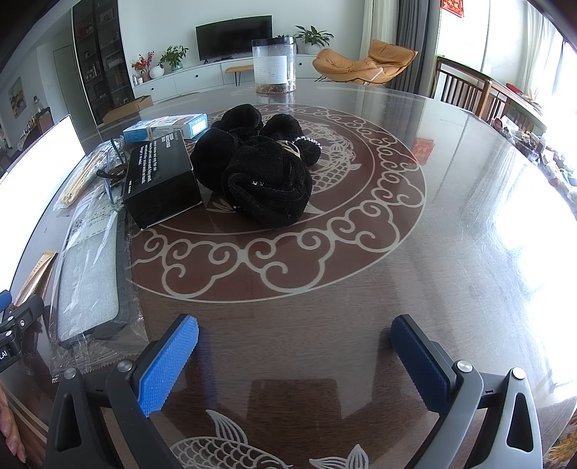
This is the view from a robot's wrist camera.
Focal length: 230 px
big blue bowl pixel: not in frame
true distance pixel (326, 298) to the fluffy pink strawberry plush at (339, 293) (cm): no fluffy pink strawberry plush visible
black box (x, y): (158, 177)
